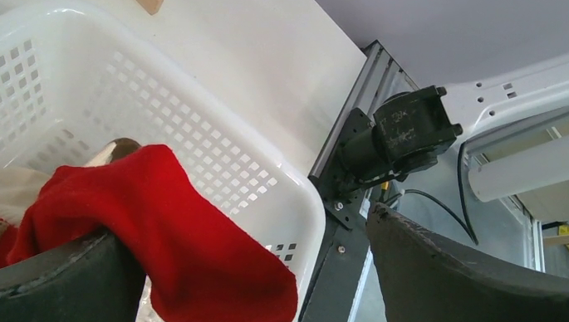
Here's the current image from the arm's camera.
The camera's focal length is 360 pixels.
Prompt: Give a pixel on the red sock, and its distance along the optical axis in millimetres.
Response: column 175, row 250, 111 mm

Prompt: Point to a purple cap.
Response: Purple cap not found.

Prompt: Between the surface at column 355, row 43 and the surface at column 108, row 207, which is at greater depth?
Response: surface at column 355, row 43

